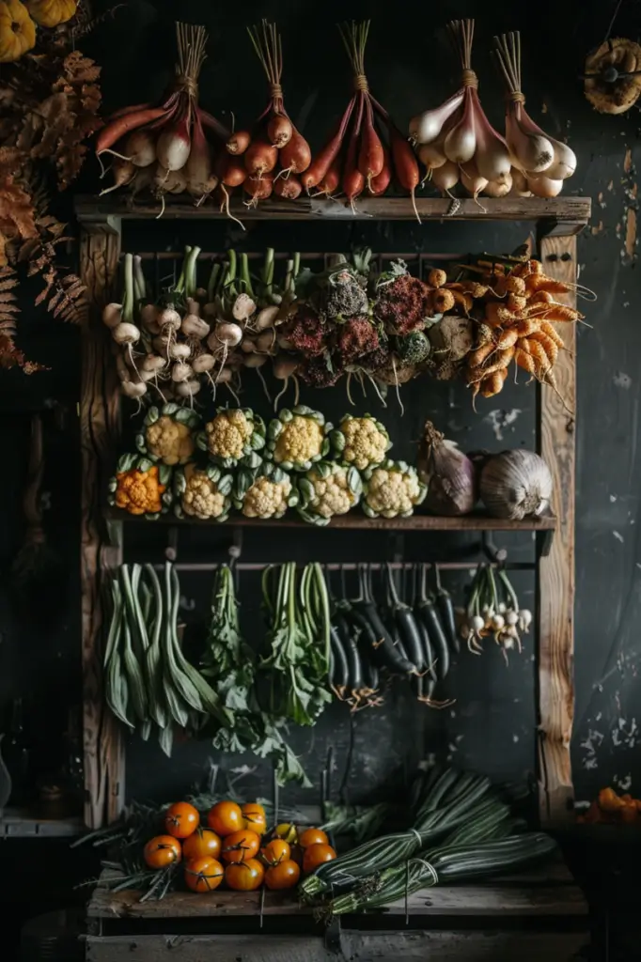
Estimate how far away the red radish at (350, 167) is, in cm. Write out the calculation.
Edges: (354, 98), (354, 203)
Actual size ≈ 34.0 cm
Size in pixels = 203 − 98 = 105 px
Focal length ≈ 860 px
Depth = focal length × actual size / size in pixels = 860 × 34.0 / 105 = 278.5 cm
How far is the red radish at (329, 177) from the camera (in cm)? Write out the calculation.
Edges: (339, 163), (320, 193)
Actual size ≈ 11.7 cm
Size in pixels = √((339 − 320)² + (193 − 163)²) = 36 px
Depth = focal length × actual size / size in pixels = 860 × 11.7 / 36 = 279.5 cm
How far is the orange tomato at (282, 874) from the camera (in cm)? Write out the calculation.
Edges: (264, 875), (300, 875)
Actual size ≈ 11.5 cm
Size in pixels = 300 − 264 = 36 px
Depth = focal length × actual size / size in pixels = 860 × 11.5 / 36 = 274.7 cm
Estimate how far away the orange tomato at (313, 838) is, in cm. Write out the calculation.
Edges: (298, 842), (327, 836)
Actual size ≈ 10.1 cm
Size in pixels = √((327 − 298)² + (842 − 836)²) = 30 px
Depth = focal length × actual size / size in pixels = 860 × 10.1 / 30 = 289.5 cm
